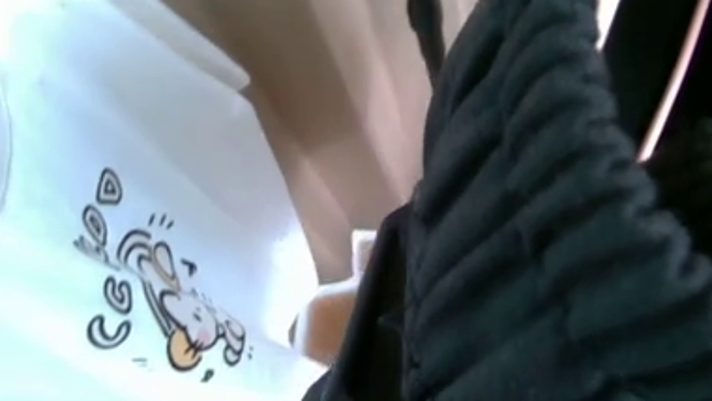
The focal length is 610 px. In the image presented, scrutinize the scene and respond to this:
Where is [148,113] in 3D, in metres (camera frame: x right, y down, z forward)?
(-0.193, -0.081, 0.596)

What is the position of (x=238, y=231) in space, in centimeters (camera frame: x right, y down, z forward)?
(-14.3, 3.9, 76.7)

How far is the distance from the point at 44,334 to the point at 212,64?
0.34 meters

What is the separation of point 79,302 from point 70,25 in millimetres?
223

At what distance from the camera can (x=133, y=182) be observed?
579 mm

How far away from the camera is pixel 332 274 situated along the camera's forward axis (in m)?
1.39

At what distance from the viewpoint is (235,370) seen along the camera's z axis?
0.63 m

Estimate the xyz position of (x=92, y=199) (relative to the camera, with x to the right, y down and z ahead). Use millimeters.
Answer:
(-215, 0, 518)

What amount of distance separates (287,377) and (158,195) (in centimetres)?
29.1

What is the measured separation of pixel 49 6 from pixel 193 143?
0.643 feet

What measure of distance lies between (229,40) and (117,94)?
0.30 m

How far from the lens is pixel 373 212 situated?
1.38 meters

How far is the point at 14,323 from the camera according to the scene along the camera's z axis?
406mm

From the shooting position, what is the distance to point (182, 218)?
65.7 cm

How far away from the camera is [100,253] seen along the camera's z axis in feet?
1.63

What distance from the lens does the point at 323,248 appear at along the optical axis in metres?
1.31

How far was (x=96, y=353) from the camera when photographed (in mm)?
465

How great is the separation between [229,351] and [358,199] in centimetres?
72.0
